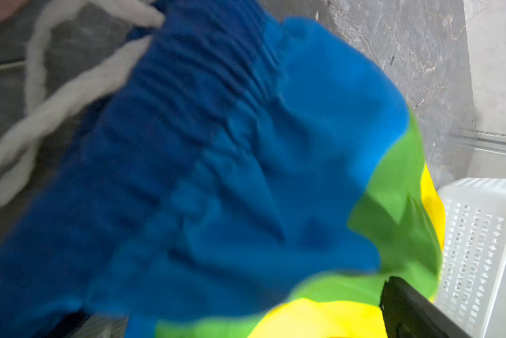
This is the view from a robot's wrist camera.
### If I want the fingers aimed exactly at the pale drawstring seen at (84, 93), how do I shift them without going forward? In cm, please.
5.4 left / 6.6 up

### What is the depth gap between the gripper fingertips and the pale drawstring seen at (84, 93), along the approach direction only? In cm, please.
2.1

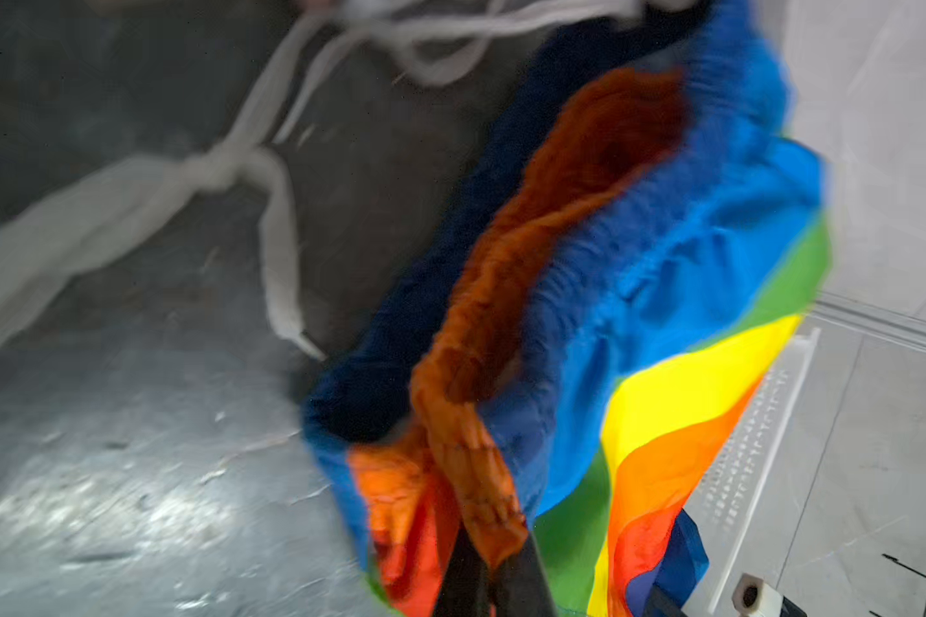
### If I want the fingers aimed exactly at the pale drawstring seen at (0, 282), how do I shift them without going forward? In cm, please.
7.7 left / 5.8 up

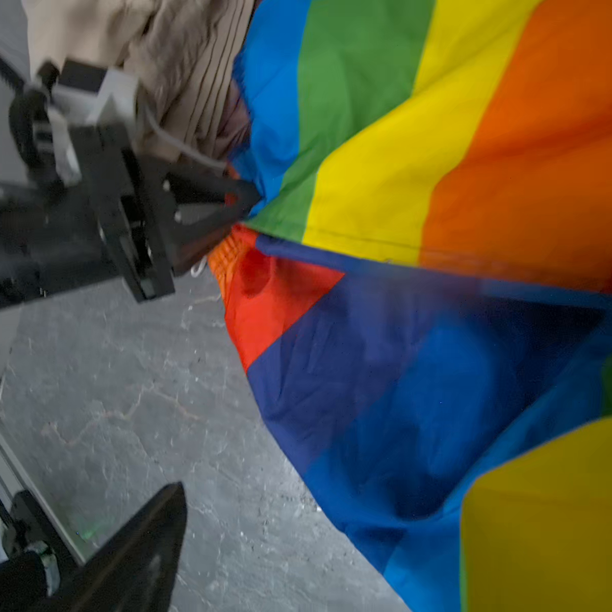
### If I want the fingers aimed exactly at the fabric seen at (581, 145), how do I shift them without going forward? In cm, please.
9.6 right / 8.0 up

